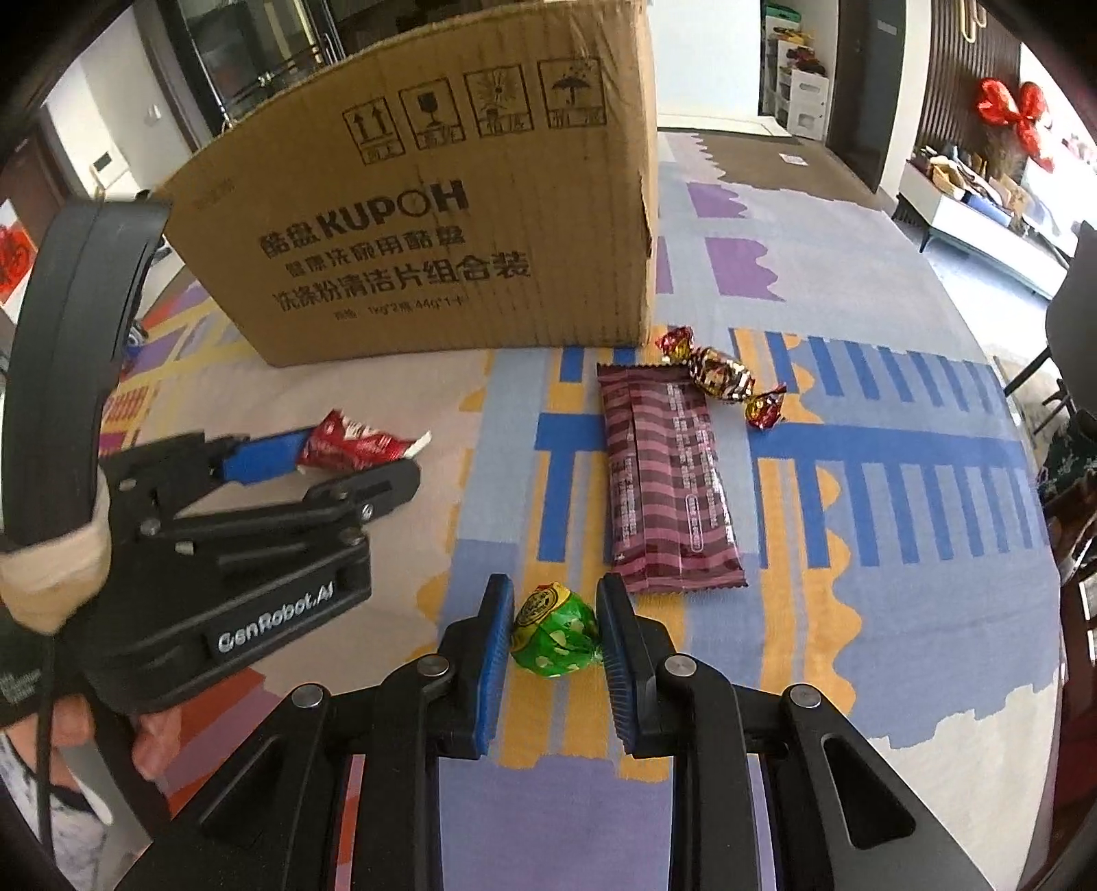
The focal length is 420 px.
Which direction, right or left, gets the maroon striped snack bar over to the red snack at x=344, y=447?
a. right
b. left
Answer: b
For the red snack, the stationary target, which direction must the green candy be moved horizontally in the image?
a. right
b. left
Answer: b
relative to the cardboard box at x=454, y=187, is the green candy down or up in the photo
a. up
b. down
Answer: b
The maroon striped snack bar narrower than 8 centimetres?
a. Yes
b. No
Answer: a
